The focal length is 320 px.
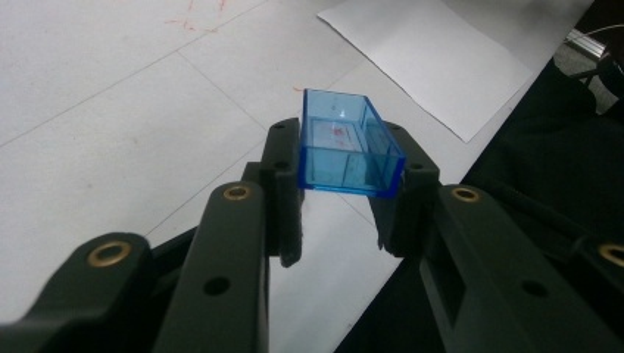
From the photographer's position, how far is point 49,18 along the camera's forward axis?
0.213 metres

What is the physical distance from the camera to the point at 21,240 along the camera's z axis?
15.3 centimetres

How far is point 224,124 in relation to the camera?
19.8 centimetres

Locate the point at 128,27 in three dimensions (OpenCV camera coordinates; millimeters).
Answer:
(-128, -104, 220)

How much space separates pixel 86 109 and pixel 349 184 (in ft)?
0.593

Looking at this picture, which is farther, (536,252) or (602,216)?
(602,216)

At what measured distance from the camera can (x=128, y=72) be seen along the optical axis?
8.04 inches

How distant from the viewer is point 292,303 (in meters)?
0.160

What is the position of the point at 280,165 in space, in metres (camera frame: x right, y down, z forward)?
(-0.009, -0.003, 0.086)

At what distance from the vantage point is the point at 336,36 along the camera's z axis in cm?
24.7

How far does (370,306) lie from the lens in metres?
0.166

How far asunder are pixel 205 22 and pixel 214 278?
230 millimetres

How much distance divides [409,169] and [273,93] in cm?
15.0

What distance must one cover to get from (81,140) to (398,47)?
226 mm

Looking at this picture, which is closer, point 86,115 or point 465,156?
point 86,115

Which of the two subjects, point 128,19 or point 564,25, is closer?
point 128,19

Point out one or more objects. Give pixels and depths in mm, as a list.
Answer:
- white counter (111, 94): 195 mm

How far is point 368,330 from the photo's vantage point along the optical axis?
0.530 ft
